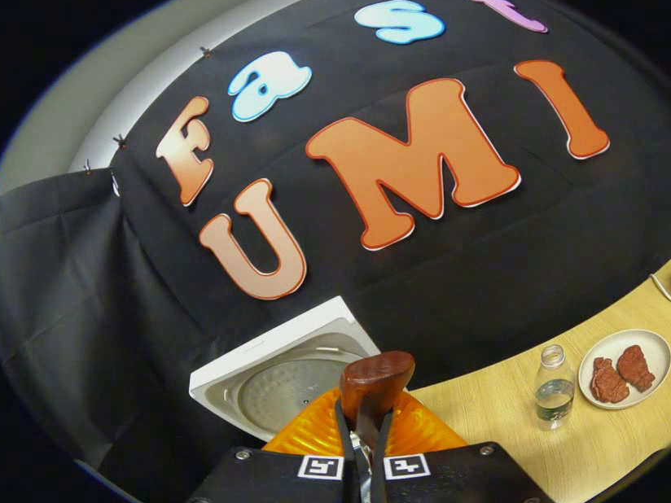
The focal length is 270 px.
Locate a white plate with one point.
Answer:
(639, 340)

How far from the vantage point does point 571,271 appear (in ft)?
1.398

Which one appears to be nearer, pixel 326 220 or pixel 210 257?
pixel 326 220

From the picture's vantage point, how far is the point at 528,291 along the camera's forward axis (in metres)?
0.473

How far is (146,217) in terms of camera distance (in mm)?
822

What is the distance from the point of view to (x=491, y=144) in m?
0.425

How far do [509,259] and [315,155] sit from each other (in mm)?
491

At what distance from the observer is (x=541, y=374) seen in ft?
0.693

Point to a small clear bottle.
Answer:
[554, 389]

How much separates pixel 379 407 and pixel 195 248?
86.8 cm

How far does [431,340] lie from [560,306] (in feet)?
1.156

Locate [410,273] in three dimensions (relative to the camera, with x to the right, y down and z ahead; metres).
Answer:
(0.162, 0.054, 0.546)

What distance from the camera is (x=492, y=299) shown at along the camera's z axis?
1.647ft

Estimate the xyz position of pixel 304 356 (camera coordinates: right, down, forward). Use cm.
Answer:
(-3.4, 12.1, 24.5)

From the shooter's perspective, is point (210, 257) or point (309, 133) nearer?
point (309, 133)

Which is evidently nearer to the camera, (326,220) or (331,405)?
(331,405)

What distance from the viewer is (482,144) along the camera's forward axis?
0.431m

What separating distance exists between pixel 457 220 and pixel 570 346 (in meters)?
0.406

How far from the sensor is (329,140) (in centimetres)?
51.4
